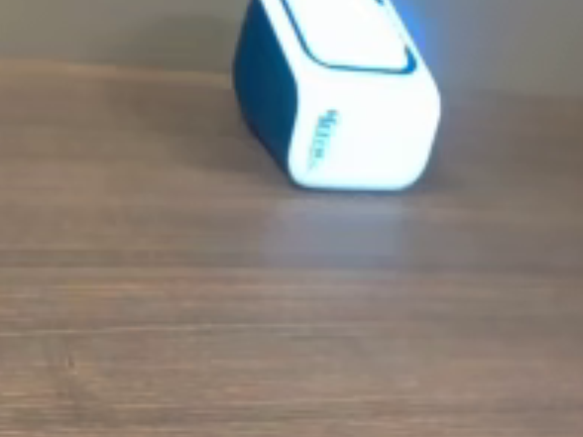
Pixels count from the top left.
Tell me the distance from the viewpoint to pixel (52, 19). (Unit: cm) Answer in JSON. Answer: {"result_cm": 60.0}
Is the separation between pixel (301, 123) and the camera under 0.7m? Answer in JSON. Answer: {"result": true}
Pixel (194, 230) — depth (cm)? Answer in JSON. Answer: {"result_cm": 47.7}
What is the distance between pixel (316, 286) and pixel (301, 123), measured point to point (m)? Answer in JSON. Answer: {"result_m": 0.104}
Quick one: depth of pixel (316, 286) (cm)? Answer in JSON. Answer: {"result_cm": 46.6}
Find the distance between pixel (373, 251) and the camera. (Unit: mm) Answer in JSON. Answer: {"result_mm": 509}
